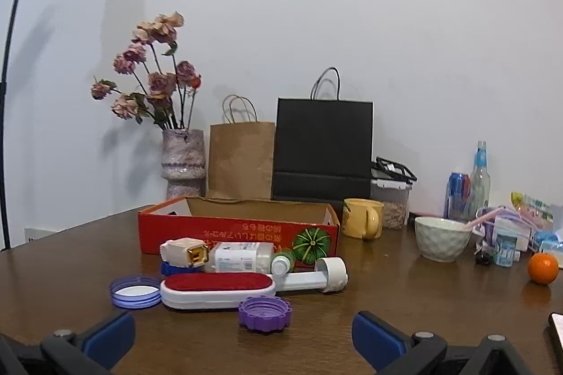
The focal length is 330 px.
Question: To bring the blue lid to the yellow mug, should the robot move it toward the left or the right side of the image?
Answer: Right

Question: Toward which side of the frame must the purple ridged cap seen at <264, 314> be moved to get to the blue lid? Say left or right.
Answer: Left

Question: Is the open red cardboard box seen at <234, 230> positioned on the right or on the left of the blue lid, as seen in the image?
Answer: Right

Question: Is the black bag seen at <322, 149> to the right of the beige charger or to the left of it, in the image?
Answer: Right

